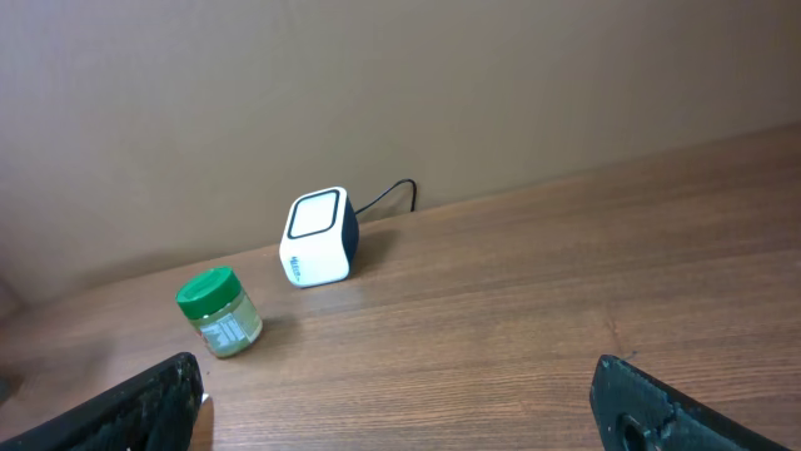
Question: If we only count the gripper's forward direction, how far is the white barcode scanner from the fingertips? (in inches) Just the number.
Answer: 15.7

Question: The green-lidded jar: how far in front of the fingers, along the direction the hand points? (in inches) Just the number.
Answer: 11.0

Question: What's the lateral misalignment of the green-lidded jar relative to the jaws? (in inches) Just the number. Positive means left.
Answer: 7.6

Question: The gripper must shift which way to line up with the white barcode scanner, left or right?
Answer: left

